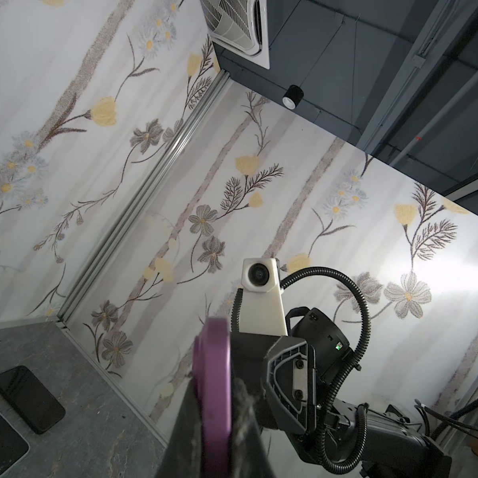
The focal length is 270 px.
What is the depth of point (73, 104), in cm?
57.9
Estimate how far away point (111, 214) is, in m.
0.870
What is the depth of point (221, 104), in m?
0.919
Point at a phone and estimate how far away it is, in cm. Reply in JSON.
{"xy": [23, 390], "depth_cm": 55.7}
